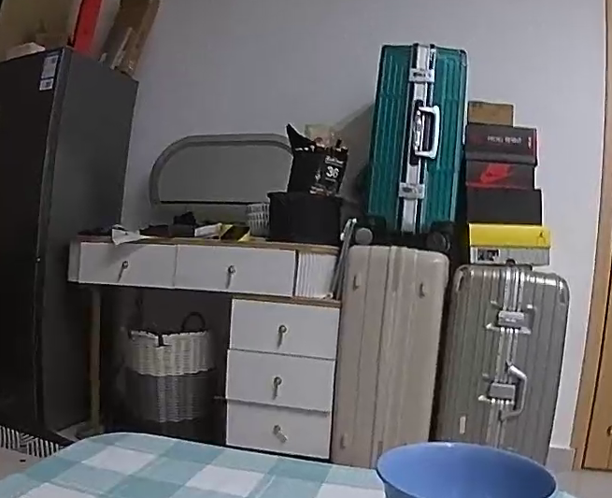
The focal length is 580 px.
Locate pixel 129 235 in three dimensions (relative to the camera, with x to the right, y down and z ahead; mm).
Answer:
(-590, -61, 1868)

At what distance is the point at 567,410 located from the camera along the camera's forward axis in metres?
1.925

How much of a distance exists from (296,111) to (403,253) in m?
0.883

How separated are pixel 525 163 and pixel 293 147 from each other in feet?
2.411

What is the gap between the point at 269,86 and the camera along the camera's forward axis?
89.09 inches

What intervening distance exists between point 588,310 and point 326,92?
4.250ft

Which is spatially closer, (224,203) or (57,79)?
(57,79)

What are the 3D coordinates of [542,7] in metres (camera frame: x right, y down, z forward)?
(0.883, -1.009, 2.011)

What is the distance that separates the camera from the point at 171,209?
2329mm

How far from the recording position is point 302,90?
2.229 m

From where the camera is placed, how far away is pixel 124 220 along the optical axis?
2398 millimetres

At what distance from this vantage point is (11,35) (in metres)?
2.192

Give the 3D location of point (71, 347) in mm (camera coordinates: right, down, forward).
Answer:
(-904, 335, 2049)

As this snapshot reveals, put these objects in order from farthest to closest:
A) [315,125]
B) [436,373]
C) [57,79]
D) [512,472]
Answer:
[315,125]
[57,79]
[436,373]
[512,472]

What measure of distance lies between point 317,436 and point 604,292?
117.5cm

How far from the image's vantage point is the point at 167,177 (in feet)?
7.530

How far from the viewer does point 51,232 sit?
1.941 metres

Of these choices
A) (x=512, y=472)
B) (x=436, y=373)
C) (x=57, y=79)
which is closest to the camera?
(x=512, y=472)

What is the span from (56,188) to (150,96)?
2.163 ft

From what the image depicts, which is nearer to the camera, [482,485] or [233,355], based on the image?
[482,485]

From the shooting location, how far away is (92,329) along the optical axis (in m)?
2.010

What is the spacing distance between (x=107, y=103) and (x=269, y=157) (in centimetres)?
72.0

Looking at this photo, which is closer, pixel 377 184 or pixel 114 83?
pixel 377 184
